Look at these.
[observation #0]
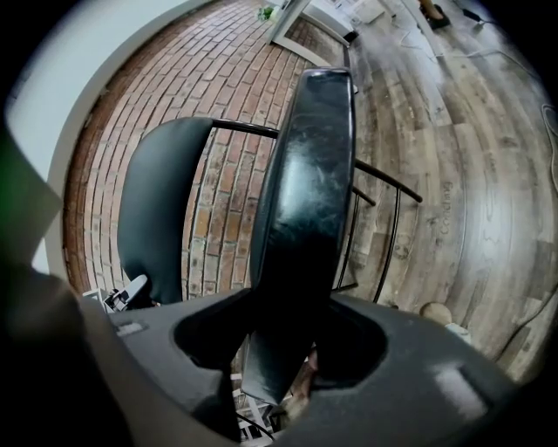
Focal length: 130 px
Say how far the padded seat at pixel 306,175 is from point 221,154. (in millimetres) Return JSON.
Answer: {"value_mm": 508}
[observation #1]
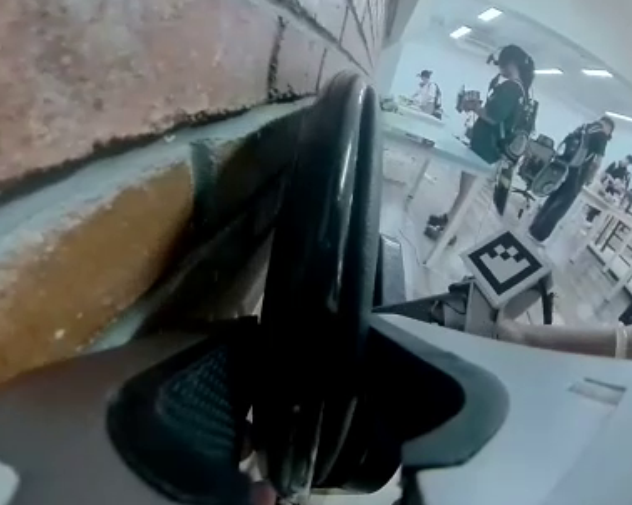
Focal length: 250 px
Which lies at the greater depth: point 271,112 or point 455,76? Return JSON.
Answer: {"value": "point 455,76"}
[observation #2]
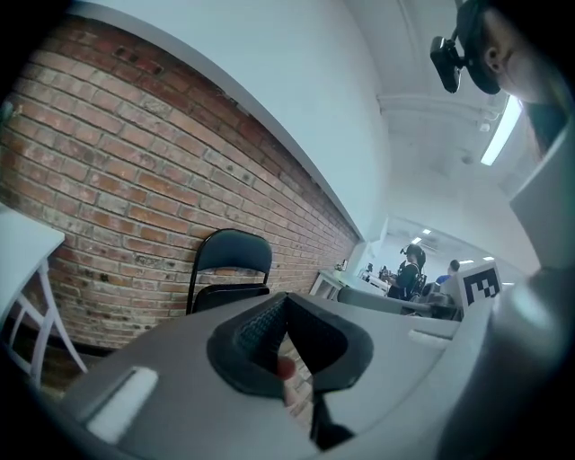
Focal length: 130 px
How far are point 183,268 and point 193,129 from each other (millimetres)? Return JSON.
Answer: {"value_mm": 554}
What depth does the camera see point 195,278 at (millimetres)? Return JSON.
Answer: {"value_mm": 472}
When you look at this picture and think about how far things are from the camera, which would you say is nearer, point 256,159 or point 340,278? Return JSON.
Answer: {"value": "point 256,159"}
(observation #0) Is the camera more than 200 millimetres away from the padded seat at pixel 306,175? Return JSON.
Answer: {"value": false}
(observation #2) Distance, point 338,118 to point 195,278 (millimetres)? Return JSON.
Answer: {"value_mm": 1115}
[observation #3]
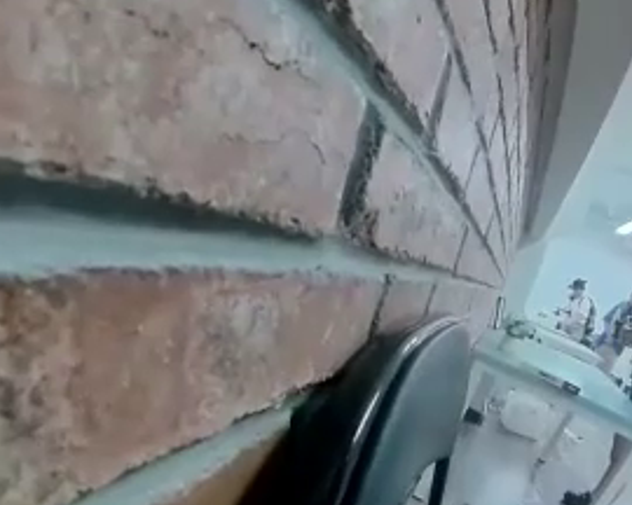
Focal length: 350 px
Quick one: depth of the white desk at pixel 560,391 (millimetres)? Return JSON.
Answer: {"value_mm": 1030}
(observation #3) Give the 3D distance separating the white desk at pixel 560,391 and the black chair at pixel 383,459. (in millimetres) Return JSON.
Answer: {"value_mm": 1308}
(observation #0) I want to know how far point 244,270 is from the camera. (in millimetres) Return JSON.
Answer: {"value_mm": 539}
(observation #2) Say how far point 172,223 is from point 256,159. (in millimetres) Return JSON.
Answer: {"value_mm": 443}
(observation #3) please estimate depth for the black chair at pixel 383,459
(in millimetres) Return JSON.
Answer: {"value_mm": 110}
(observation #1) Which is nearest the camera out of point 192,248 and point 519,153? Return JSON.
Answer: {"value": "point 192,248"}
